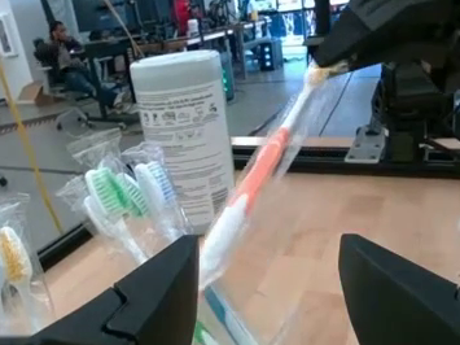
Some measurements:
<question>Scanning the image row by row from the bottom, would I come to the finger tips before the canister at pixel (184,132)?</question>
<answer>yes</answer>
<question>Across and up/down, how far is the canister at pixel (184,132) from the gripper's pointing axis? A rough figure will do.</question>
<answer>6 cm left, then 6 cm down</answer>
